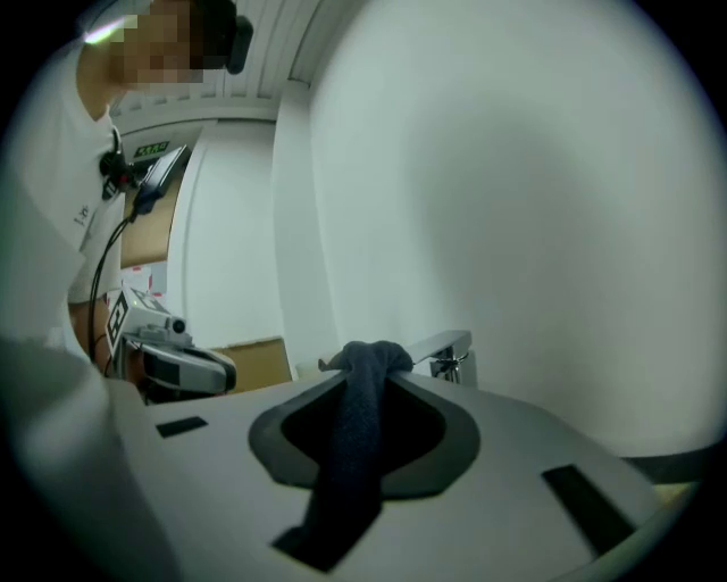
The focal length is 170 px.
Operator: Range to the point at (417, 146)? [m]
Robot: Roughly 0.25 m.
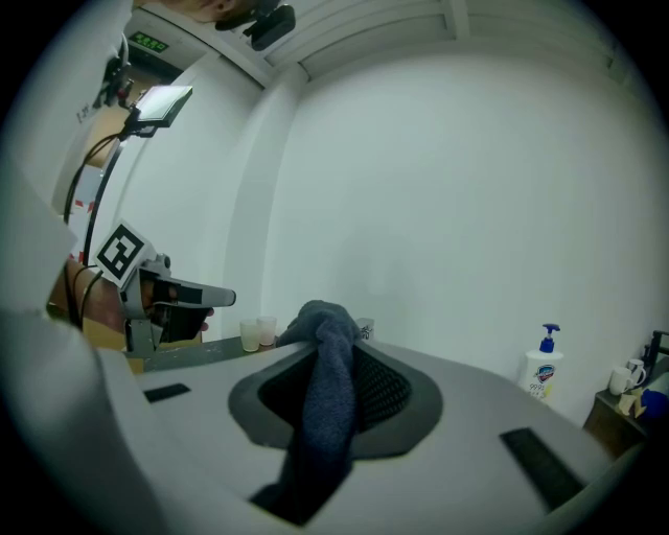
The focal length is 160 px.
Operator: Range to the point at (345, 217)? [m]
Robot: Roughly 0.56 m.
